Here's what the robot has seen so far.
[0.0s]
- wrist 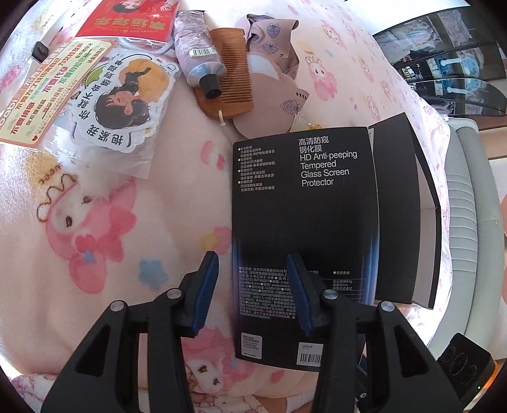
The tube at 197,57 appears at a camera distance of 4 inches.
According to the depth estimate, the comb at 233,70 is 6 inches from the camera.
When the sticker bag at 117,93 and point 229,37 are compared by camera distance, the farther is point 229,37.
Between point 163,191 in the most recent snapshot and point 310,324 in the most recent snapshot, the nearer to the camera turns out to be point 310,324 in the most recent snapshot.
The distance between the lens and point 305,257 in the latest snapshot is 4 inches.
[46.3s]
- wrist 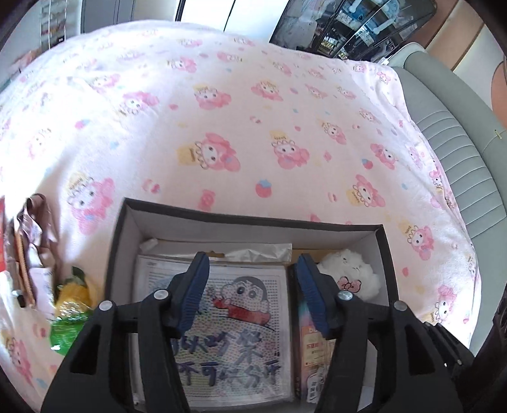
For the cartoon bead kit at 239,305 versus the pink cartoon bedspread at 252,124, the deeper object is the pink cartoon bedspread.
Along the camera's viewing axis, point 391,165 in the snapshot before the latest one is 7 inches out.
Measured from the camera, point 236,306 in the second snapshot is 7 inches away.
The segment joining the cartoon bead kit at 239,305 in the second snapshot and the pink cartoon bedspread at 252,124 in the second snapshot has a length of 13 inches.
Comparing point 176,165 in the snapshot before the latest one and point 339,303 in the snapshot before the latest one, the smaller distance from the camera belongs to point 339,303 in the snapshot before the latest one.
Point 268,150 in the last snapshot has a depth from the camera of 14 inches.
